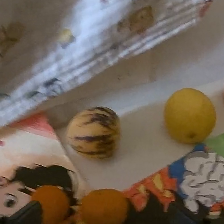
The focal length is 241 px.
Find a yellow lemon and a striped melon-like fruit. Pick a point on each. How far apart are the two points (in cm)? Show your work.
Yellow lemon: at (189, 116), depth ≈ 22.6 cm
Striped melon-like fruit: at (93, 132), depth ≈ 21.8 cm
Gap in the image plane ≈ 9.6 cm
Depth gap = 22.6 − 21.8 = 0.8 cm
Total distance = √(gap in the image plane² + depth gap²) = √(9.6² + 0.8²) = 9.6 cm
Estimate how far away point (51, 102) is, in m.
0.255
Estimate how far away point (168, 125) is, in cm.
24.7
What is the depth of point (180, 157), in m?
0.237
